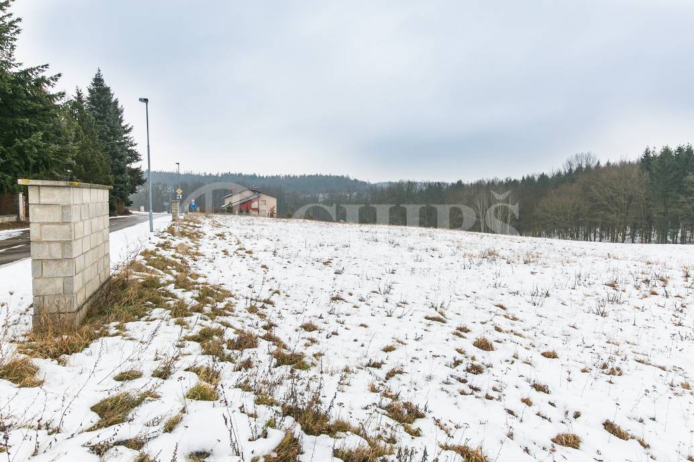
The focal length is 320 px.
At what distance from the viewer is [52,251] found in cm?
429

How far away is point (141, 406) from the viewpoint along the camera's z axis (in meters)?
3.18

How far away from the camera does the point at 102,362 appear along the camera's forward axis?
387 cm

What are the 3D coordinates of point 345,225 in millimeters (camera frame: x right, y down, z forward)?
(-147, -471, 28094)

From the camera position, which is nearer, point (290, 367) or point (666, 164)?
point (290, 367)

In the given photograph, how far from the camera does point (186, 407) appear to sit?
127 inches

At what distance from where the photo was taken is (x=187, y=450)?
2.72m

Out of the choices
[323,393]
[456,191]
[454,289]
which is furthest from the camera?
[456,191]

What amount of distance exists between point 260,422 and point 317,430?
58 cm

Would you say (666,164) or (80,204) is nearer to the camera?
(80,204)

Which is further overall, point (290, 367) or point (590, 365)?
point (590, 365)

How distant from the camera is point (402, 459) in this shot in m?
3.01

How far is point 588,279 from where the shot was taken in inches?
421

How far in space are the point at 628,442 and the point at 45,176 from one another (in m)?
26.9

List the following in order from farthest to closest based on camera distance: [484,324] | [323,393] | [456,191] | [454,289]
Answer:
[456,191]
[454,289]
[484,324]
[323,393]

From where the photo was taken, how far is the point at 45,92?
18.2m

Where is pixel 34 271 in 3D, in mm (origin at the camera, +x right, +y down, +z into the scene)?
(-4156, 536, 4262)

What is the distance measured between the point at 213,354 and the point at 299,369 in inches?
48.3

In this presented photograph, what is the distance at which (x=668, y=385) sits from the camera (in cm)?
480

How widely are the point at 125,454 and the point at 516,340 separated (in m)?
6.18

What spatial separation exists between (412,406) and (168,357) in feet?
10.3

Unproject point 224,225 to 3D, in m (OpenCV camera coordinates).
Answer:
(-7.77, -0.34, 20.33)

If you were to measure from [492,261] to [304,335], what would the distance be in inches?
410
